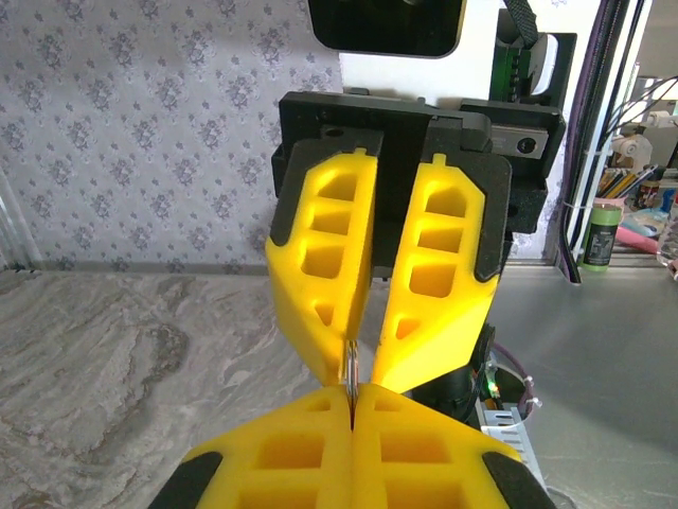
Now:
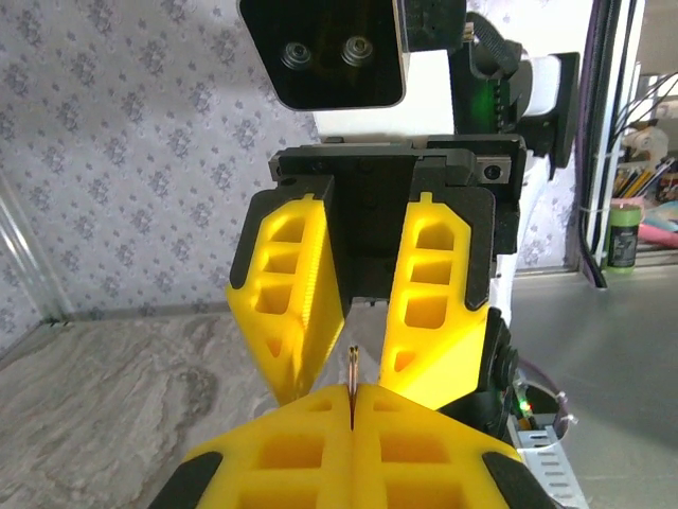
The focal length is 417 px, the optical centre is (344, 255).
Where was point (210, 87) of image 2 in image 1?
[206, 37]
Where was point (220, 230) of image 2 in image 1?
[204, 190]
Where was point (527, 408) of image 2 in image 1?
[494, 389]
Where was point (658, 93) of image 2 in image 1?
[652, 96]
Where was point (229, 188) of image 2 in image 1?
[216, 146]
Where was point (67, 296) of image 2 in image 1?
[35, 243]
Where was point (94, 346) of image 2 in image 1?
[62, 295]
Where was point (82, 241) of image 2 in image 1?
[55, 186]
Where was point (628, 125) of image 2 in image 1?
[620, 125]
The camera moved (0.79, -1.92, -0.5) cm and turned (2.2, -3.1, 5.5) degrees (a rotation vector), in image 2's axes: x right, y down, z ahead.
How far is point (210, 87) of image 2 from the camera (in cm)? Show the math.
In image 1: (206, 37)
Lens distortion: small
Without the rotation = (206, 37) rotated by (-2.2, 3.1, -5.5) degrees = (214, 73)
Disparity in y = 73 - 87 = -14 px
Pixels from centre = 73 - 255 = -182 px
Depth = (focal length × move down - pixels from centre × move ahead) / disparity = (417 × (-1.92) - (-182) × (-0.5)) / (-14) = (-800.64 - 91) / (-14) = -891.64 / (-14) = 63.7 cm
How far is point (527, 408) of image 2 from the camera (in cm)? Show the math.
In image 1: (494, 389)
Lens distortion: small
Without the rotation = (494, 389) rotated by (-2.2, 3.1, -5.5) degrees = (536, 393)
Disparity in y = 393 - 408 = -15 px
Pixels from centre = 393 - 255 = 138 px
Depth = (focal length × move down - pixels from centre × move ahead) / disparity = (417 × (-1.92) - 138 × (-0.5)) / (-15) = (-800.64 - (-69)) / (-15) = -731.64 / (-15) = 48.8 cm
